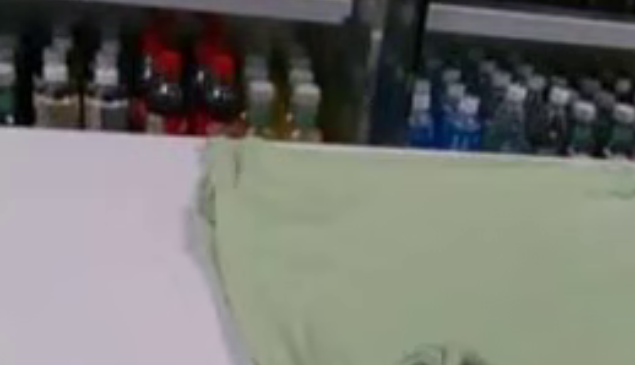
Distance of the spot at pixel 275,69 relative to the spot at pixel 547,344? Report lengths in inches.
around 41.6 inches
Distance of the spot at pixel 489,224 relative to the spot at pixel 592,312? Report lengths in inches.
around 3.3 inches
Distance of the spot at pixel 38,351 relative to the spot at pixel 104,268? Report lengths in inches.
around 2.3 inches
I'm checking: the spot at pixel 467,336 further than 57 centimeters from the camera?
no
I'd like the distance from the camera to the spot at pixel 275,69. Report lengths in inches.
around 53.6 inches
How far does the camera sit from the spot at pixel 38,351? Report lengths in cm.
around 30.8 centimeters
